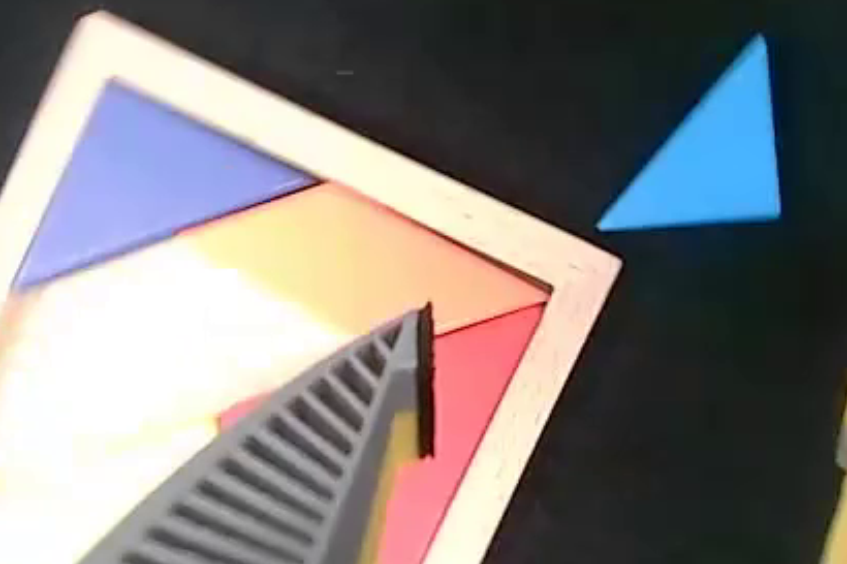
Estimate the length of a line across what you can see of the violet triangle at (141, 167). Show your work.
Real span ≈ 3.4 cm
Opposite edges: (111, 84), (167, 237)
Apparent span = √((167 - 111)² + (237 - 84)²) = 163 px
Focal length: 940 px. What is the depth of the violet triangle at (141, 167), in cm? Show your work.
Depth = focal length × real span / apparent span = 940 × 3.4 / 163 = 19.6 cm
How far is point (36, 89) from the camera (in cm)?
20.3
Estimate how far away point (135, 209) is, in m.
0.195
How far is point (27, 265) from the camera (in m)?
0.198
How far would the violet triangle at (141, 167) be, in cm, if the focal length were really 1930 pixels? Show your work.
Depth = focal length × real span / apparent span = 1930 × 3.4 / 163 = 40.3 cm
